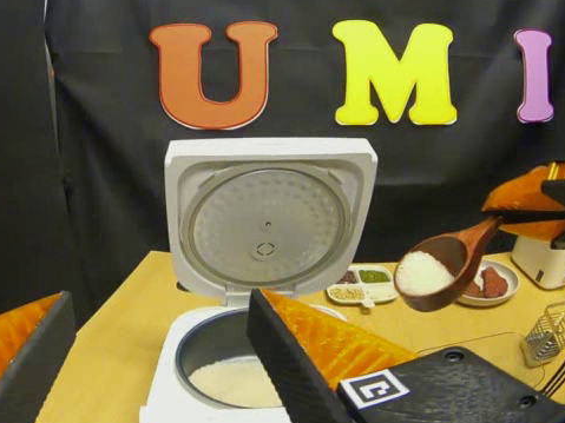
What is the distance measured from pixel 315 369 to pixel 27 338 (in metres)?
0.089

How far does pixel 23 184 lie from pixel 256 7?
784mm

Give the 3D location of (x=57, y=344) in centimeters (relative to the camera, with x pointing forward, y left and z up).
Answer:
(11.5, 7.7, -6.2)

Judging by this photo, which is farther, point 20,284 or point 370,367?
point 20,284

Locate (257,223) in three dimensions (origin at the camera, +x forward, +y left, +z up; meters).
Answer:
(0.436, 0.028, -0.015)

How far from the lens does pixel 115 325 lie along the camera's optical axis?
23.47 inches

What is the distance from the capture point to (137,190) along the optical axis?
3.119 feet

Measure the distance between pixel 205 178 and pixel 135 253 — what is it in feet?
2.419

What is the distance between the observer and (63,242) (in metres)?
0.930

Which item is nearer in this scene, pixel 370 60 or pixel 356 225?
pixel 356 225

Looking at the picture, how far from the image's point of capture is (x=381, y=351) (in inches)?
4.35

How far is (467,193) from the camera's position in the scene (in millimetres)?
973

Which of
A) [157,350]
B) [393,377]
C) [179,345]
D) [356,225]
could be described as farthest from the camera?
[157,350]

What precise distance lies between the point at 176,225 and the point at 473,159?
846mm

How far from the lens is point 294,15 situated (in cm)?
82.4

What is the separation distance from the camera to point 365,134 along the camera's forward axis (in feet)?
3.082

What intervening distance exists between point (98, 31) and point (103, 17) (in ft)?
0.152

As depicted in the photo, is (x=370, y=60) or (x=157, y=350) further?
(x=370, y=60)

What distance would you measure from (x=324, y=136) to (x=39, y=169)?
29.23 inches

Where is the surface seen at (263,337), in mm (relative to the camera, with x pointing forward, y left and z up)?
(143, 4, -57)

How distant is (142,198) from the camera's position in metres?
0.961

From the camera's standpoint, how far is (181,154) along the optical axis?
0.365 m

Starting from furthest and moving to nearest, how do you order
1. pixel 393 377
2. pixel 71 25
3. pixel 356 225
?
pixel 71 25, pixel 356 225, pixel 393 377
